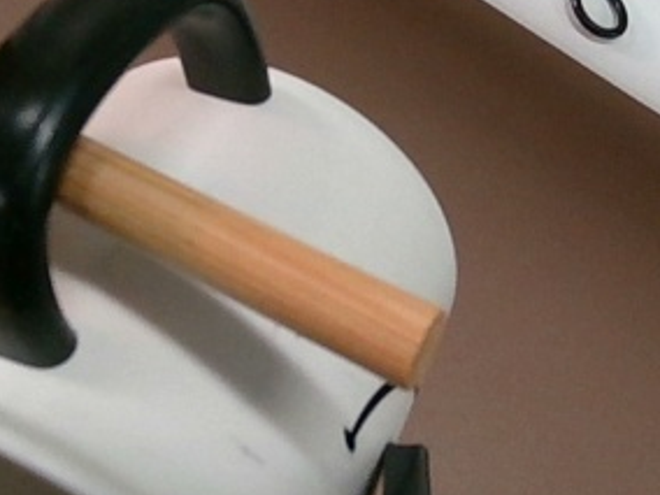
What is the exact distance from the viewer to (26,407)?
0.374ft

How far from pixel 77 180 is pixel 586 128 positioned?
0.423 m

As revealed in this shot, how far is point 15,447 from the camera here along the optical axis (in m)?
0.112

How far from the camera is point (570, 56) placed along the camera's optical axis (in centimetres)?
50.1

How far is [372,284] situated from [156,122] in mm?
54

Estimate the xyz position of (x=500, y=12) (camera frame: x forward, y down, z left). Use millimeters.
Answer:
(499, -134, -98)

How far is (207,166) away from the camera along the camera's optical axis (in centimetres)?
13.4

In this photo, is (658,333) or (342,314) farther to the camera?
(658,333)

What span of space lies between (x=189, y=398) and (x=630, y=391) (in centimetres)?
37.4

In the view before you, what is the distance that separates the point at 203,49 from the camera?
130mm

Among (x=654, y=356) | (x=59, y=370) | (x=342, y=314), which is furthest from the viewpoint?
(x=654, y=356)

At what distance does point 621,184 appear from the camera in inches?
19.02

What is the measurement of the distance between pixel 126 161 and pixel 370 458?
0.067 metres

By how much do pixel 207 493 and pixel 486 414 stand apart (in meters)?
0.331

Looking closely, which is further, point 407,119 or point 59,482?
point 407,119

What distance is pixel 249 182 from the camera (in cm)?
13.6

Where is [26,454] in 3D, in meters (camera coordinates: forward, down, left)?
(0.112, 0.024, 0.036)

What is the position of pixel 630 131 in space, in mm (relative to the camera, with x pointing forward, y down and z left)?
(493, -65, -170)

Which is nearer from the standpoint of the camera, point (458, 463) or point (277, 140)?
point (277, 140)

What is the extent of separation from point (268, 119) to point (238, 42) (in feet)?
0.057

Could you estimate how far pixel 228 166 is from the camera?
0.136 meters

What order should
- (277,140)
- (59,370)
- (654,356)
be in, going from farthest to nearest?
(654,356)
(277,140)
(59,370)

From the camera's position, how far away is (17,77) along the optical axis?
9.5 cm
